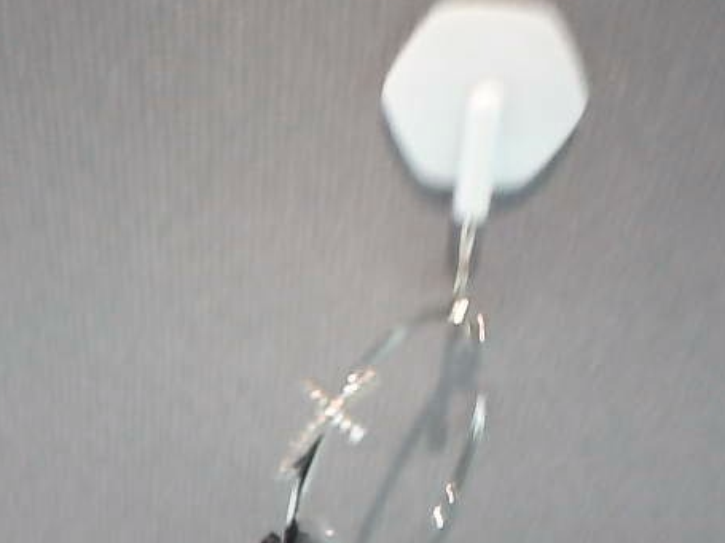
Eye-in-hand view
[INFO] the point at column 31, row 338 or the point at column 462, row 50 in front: The point at column 462, row 50.
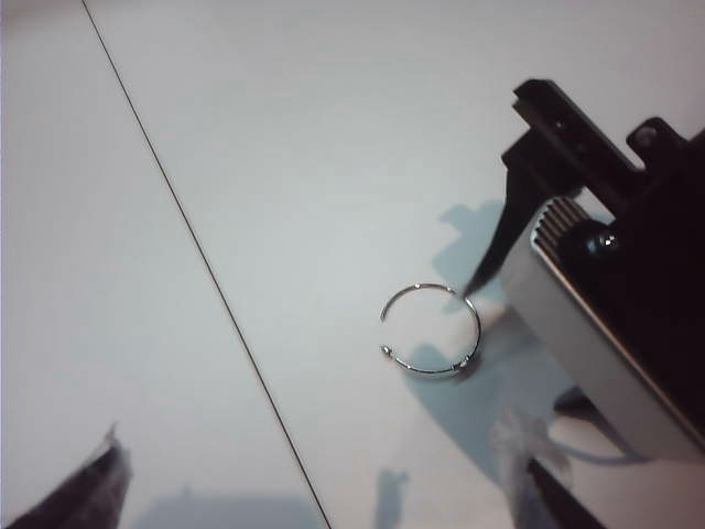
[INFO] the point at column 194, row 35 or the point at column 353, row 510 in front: The point at column 353, row 510.
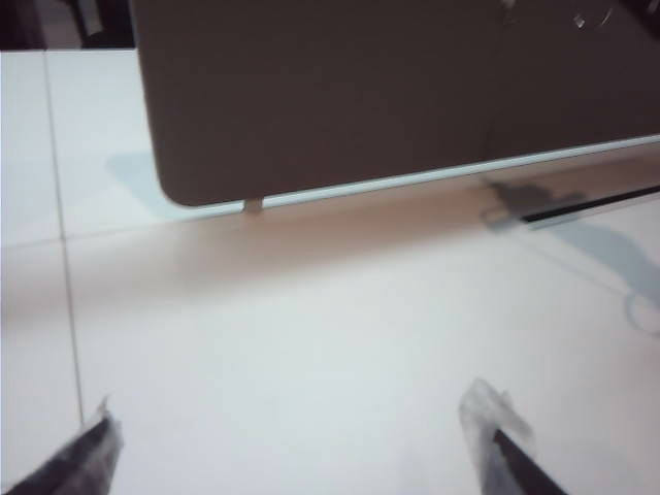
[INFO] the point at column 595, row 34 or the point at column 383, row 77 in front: The point at column 383, row 77.
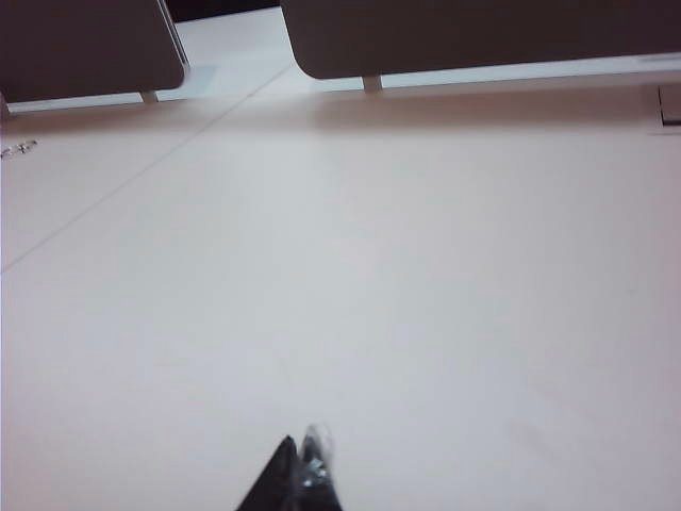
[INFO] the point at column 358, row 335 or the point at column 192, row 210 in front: The point at column 358, row 335.
